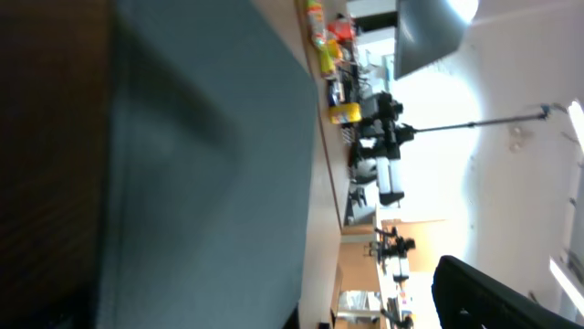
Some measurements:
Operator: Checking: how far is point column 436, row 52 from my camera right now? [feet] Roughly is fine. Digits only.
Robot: 5
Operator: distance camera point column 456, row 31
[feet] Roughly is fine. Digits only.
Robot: 5
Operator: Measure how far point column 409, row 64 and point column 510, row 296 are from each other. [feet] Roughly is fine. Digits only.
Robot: 6
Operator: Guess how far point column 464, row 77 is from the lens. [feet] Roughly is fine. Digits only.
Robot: 11
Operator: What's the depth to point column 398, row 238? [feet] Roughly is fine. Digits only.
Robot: 7
